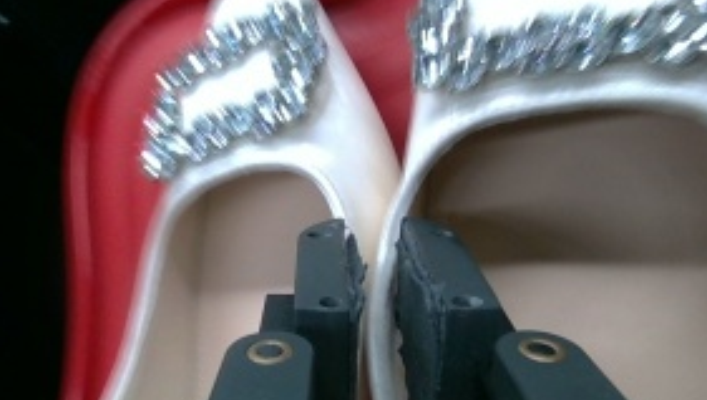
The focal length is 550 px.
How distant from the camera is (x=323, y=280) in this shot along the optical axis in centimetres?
8.6

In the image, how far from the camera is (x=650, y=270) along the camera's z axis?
114mm

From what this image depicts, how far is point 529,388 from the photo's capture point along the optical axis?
6.4 centimetres

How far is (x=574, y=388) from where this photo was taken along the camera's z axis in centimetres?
6.4

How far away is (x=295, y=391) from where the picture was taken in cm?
6.3

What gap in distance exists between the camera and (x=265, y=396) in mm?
62

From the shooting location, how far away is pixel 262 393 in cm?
6.2

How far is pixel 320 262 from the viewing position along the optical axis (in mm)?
92

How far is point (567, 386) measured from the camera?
64mm
